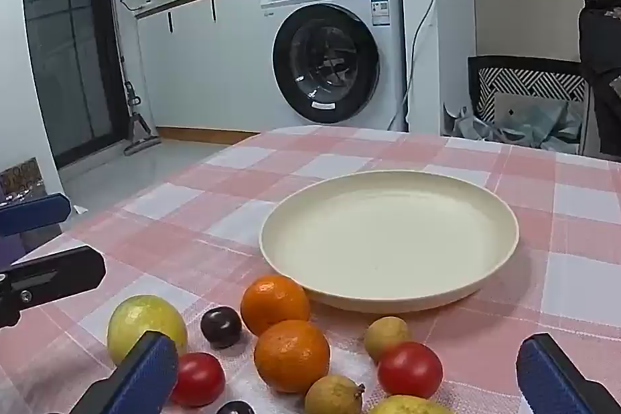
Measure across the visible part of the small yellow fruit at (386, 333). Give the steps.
Real size ~ 2.5 cm
Opposite edges: (365, 348), (405, 322)
Apparent size = sqrt((405 - 365)**2 + (348 - 322)**2) = 48 px
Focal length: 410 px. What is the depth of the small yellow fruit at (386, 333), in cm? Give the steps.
Depth = focal length * real size / apparent size = 410 * 2.5 / 48 = 21.4 cm
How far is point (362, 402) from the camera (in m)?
0.192
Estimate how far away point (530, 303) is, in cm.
24.4
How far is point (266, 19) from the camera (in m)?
1.540
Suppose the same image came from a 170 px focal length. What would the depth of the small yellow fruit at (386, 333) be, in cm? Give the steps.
Depth = focal length * real size / apparent size = 170 * 2.5 / 48 = 8.9 cm
